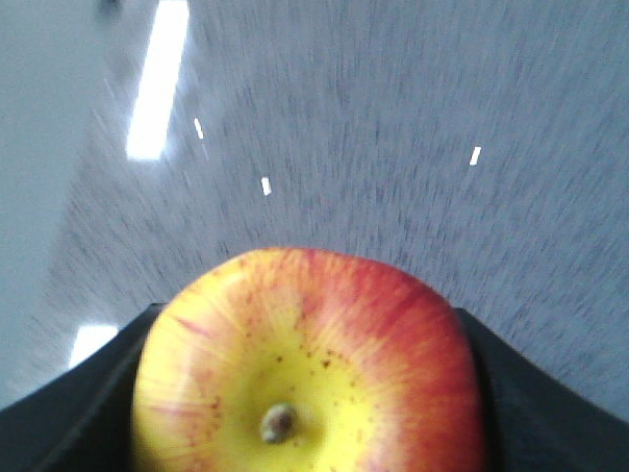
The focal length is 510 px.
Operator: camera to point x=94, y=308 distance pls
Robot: About 11 inches.
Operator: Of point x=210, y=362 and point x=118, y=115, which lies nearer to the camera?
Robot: Point x=210, y=362, I think.
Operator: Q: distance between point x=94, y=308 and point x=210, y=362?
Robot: Around 9 inches, point to point.
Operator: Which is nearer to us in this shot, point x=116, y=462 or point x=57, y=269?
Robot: Point x=116, y=462 is nearer.
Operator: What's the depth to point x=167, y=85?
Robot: Point x=167, y=85 sits about 15 inches away.
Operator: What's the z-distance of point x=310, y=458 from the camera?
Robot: 3 inches or so.
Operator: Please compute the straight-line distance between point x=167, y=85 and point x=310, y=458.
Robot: Estimated: 13 inches.
